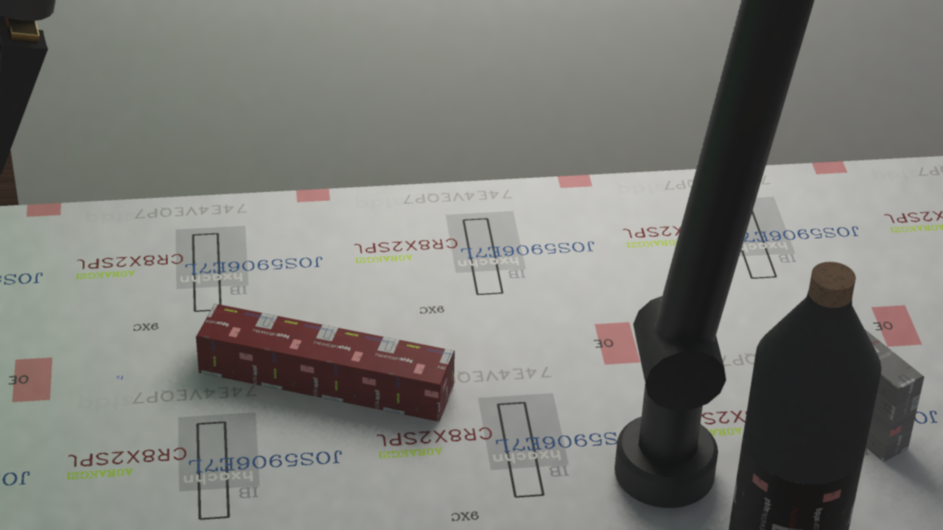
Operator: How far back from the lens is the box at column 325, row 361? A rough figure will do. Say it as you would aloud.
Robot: one hundred seventy centimetres
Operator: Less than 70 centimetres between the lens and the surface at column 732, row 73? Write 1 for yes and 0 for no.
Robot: 0
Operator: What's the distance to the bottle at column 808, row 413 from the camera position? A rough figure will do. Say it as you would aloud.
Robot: one hundred forty centimetres
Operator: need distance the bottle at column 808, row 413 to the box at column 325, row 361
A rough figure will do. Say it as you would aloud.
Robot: forty-six centimetres
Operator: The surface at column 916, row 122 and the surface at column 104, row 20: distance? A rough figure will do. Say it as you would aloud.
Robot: ninety-two centimetres
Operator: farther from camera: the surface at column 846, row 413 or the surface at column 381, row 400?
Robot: the surface at column 381, row 400
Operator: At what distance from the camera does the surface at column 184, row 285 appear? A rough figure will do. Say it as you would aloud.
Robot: one hundred eighty-three centimetres
